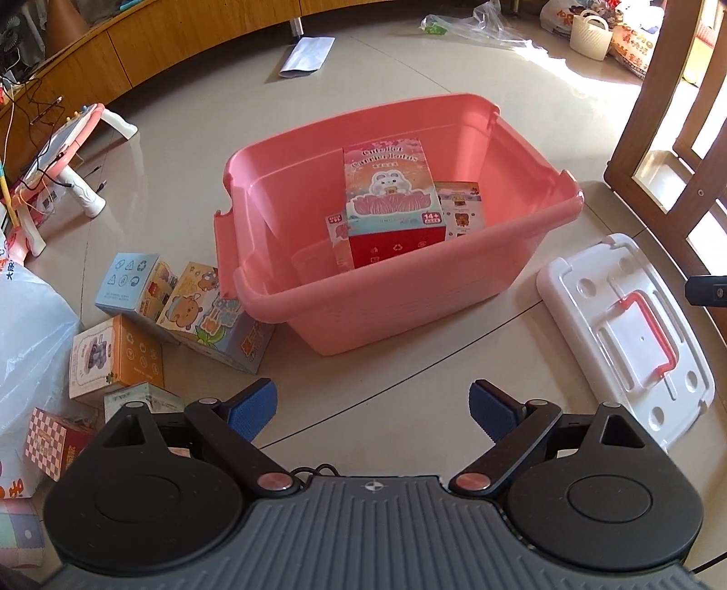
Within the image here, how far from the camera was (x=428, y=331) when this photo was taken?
347 mm

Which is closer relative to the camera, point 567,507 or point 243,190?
point 567,507

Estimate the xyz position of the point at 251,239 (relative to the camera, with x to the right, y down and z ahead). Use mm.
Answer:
(-85, -45, 228)

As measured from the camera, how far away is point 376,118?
0.970 feet

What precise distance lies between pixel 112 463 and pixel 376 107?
1.080ft

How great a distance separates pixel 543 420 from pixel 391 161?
0.236m

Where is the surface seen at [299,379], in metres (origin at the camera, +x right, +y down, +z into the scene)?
(-0.074, 0.078, 0.334)

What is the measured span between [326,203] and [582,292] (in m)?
0.307

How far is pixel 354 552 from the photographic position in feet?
0.139

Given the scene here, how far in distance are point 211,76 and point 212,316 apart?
885 millimetres

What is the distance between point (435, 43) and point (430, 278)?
2.850ft

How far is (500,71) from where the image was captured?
63.1 cm

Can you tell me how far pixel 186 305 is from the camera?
0.301 metres

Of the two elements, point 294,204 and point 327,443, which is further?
point 294,204

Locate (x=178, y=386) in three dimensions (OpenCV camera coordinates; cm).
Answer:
(-22.2, 9.6, 33.6)

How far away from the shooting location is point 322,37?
77.5 centimetres

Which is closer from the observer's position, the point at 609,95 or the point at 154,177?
the point at 154,177

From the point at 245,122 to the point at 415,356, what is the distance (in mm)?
568

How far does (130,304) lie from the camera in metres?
0.281

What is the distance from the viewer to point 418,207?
0.774ft

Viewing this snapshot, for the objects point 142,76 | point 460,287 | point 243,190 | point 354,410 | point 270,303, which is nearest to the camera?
point 270,303

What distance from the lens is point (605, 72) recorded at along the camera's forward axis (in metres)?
0.683

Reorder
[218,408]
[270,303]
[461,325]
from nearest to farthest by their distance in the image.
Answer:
[218,408]
[270,303]
[461,325]
